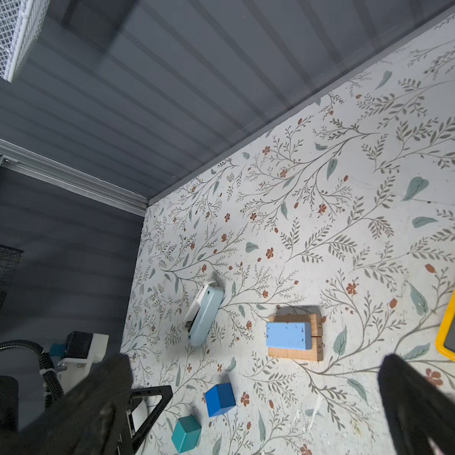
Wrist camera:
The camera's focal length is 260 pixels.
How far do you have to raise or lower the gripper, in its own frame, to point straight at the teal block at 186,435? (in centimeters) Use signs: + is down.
+35.6
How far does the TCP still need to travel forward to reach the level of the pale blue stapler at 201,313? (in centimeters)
26.8
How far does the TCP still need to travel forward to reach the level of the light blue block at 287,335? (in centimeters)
16.2
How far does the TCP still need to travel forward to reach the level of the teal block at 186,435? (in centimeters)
14.8
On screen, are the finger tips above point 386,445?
Yes.
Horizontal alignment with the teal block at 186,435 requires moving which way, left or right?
left
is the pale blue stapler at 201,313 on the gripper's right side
No.
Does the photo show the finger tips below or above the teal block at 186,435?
Above.
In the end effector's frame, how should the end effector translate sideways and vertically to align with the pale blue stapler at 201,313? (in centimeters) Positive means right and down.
[-9.0, +24.5]
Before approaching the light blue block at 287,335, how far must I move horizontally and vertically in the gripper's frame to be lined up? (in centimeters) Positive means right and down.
[+4.2, +17.4]
